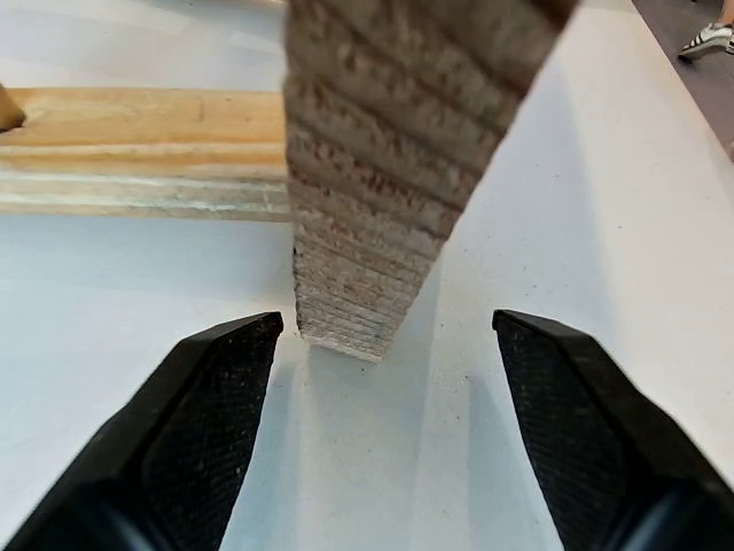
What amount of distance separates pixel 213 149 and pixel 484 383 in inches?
4.44

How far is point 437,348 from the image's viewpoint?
0.118 meters

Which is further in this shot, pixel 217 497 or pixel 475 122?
pixel 217 497

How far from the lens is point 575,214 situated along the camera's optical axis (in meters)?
0.151

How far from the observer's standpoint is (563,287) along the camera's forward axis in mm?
132

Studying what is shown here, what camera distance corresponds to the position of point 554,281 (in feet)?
0.436

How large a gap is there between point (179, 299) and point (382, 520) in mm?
91

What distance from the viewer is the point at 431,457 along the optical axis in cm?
10.2

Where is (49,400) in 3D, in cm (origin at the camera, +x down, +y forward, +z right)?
(2.9, 9.9, -9.4)

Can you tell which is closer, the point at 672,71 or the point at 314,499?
the point at 314,499

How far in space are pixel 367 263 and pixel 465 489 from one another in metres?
0.074

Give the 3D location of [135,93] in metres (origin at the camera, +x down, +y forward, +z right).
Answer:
(-0.070, 0.118, -0.082)

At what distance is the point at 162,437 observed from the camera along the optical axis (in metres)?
0.053

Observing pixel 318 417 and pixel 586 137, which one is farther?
pixel 586 137

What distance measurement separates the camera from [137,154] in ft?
0.349

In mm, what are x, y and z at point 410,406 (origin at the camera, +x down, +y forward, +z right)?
(34, 108, 10)

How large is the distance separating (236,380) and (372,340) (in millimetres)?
34

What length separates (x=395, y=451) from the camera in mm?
102

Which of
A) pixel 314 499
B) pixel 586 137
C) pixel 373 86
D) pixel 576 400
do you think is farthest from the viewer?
pixel 586 137

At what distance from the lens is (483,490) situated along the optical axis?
9.8 centimetres

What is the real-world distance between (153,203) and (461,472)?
0.128 meters

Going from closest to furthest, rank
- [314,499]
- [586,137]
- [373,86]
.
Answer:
1. [373,86]
2. [314,499]
3. [586,137]
